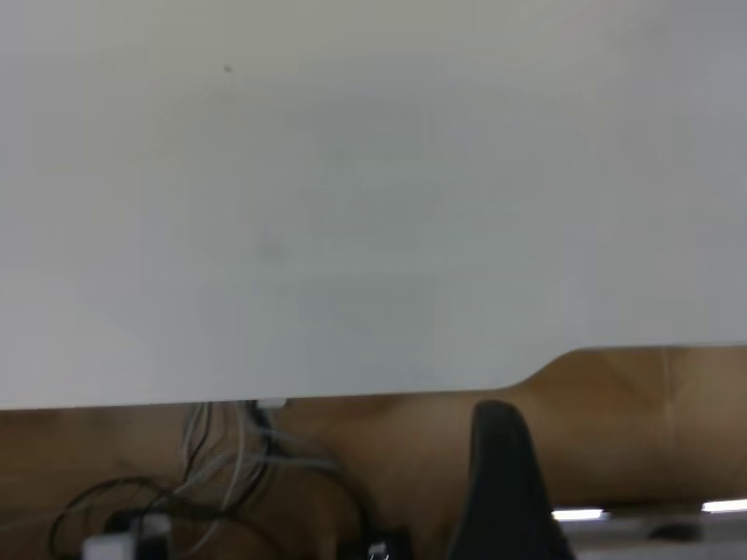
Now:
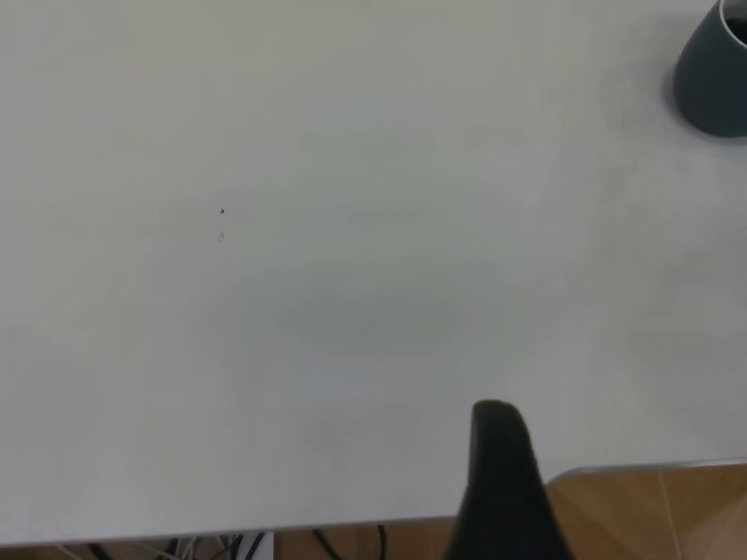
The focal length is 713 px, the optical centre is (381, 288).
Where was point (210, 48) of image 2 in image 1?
out of view
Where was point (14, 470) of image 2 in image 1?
[39, 339]
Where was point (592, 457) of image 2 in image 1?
[597, 338]
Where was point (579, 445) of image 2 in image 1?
[585, 325]
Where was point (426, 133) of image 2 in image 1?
out of view
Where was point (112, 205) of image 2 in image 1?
[109, 61]
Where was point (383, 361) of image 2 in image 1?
[396, 239]
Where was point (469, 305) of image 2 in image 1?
[486, 181]
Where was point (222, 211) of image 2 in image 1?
[226, 70]
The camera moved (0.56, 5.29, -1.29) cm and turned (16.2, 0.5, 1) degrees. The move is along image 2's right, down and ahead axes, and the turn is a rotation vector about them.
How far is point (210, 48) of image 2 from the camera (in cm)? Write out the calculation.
Same point in image 1: out of view, so can't triangulate
Depth ~ 61.0 cm
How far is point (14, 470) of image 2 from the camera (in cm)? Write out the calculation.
Same point in image 1: (39, 339)
Lens distortion: small
Without the rotation = (39, 339) rotated by (-16.2, -0.5, -1) degrees = (12, 559)
Disparity in y = 559 - 470 = 89 px
Pixels from centre = 559 - 288 = 271 px
Depth = (focal length * move down - pixels from centre * move ahead) / disparity = (713 * 5.29 - 271 * (-1.29)) / 89 = (3771.77 - (-349.59)) / 89 = 4121.36 / 89 = 46.3 cm
